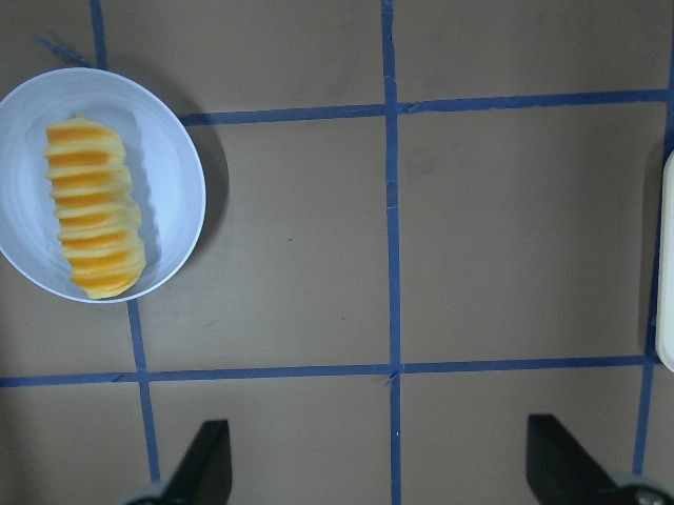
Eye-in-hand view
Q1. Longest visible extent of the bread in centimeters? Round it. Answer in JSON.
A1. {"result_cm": 15}

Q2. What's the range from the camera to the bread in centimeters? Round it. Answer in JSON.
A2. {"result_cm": 40}

